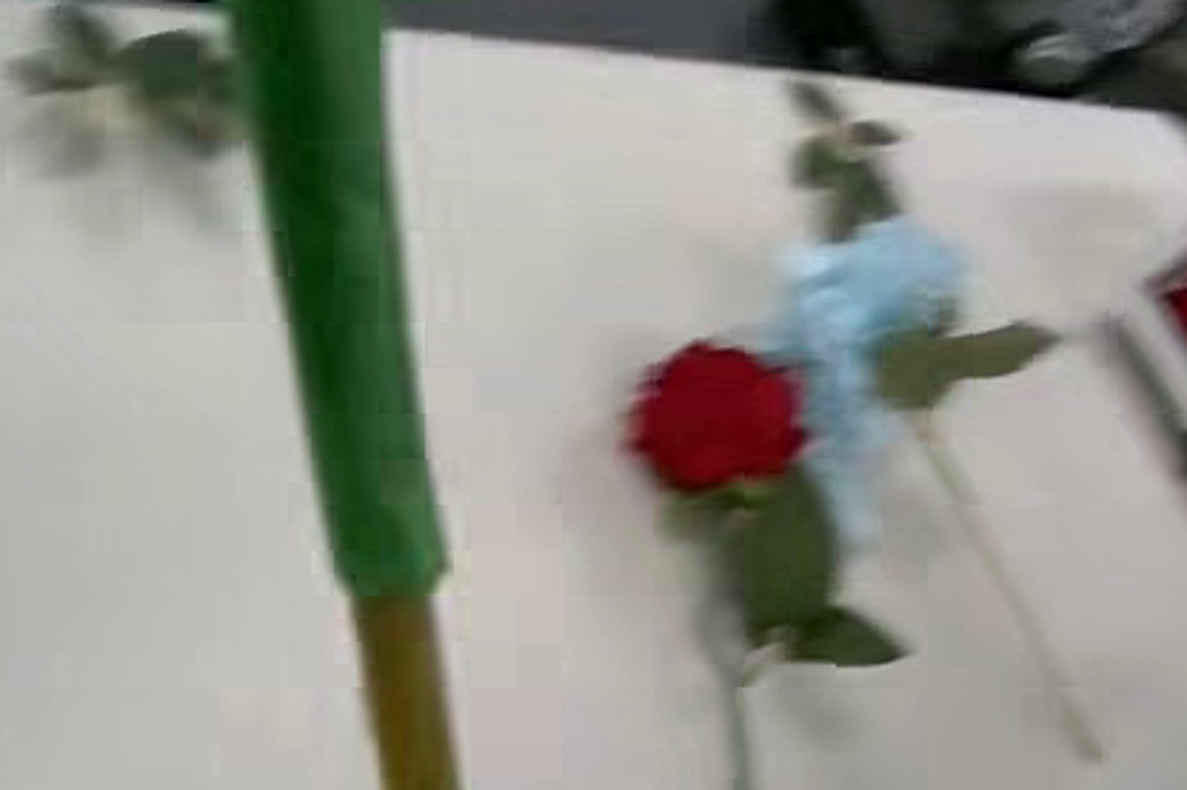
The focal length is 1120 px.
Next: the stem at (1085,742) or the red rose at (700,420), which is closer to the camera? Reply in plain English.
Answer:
Between the stem at (1085,742) and the red rose at (700,420), the one that comes first in depth is the red rose.
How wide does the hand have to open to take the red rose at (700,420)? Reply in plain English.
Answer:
Width-wise, the red rose at (700,420) comes in at 0.073 metres.
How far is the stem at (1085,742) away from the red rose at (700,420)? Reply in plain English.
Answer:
The estimated distance from the red rose at (700,420) to the stem at (1085,742) is 0.315 metres.
